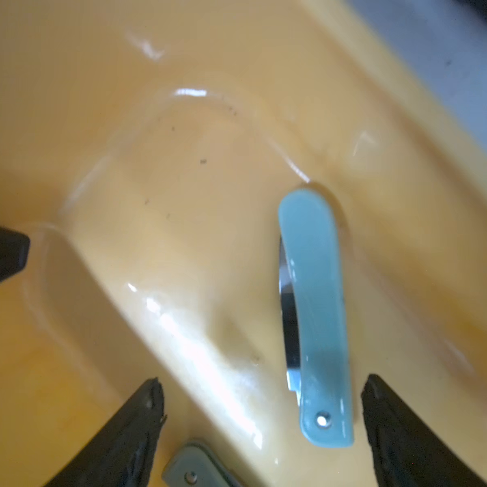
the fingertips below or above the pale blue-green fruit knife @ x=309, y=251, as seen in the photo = Below.
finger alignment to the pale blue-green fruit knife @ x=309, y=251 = 2.0 cm right, then 3.5 cm up.
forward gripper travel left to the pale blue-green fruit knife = 3.4 cm.
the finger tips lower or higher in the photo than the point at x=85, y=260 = Lower.
